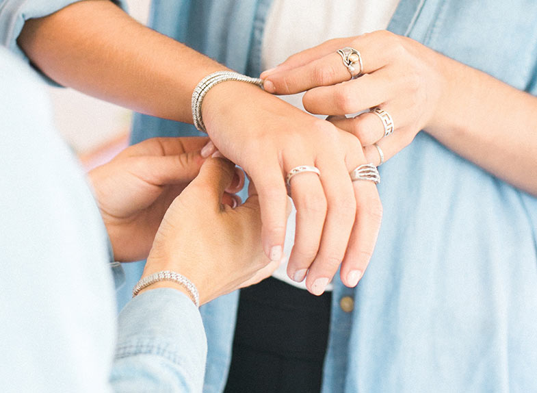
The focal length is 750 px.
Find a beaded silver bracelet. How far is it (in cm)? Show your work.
Pixel: (211, 85)
Endpoints: (192, 108), (239, 73)
Size in pixels = sqrt((239 - 192)^2 + (108 - 73)^2) = 59 px
Real size ≈ 3.8 cm
Distance = focal length * real size / size in pixels = 750 * 3.8 / 59 = 48.3 cm
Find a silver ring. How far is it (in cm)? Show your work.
Pixel: (300, 170)
Endpoints: (285, 178), (317, 167)
Size in pixels = sqrt((317 - 285)^2 + (178 - 167)^2) = 34 px
Real size ≈ 1.9 cm
Distance = focal length * real size / size in pixels = 750 * 1.9 / 34 = 41.9 cm
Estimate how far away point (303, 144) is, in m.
0.43
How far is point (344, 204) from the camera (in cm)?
41.9
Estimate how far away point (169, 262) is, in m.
0.42
